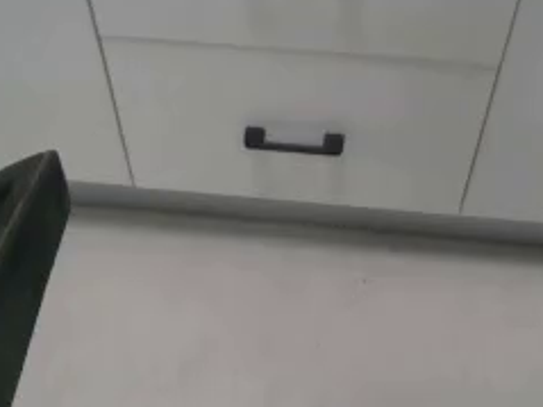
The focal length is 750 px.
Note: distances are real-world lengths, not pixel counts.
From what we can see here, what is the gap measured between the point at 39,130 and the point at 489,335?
0.58 m

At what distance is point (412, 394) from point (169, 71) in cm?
44.5

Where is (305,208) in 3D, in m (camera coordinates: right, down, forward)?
(0.045, 0.006, 0.949)

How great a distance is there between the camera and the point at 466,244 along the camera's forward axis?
3.137ft

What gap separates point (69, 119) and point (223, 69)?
0.657 ft

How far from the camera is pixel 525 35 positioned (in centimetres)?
67.2

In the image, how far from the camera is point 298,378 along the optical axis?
848mm

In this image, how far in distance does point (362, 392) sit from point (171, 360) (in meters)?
0.22

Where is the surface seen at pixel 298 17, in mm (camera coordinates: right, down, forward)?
(26, -172, 689)

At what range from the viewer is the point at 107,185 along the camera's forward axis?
3.110 ft

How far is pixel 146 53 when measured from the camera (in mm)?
746

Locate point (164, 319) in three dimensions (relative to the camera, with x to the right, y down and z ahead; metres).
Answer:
(-0.126, 0.138, 0.893)

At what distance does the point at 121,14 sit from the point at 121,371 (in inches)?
15.66

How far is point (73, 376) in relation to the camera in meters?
0.85

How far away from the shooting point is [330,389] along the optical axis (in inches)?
33.10

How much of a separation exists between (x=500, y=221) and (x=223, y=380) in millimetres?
388

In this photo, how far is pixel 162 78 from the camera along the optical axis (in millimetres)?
768

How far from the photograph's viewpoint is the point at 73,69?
77.5cm
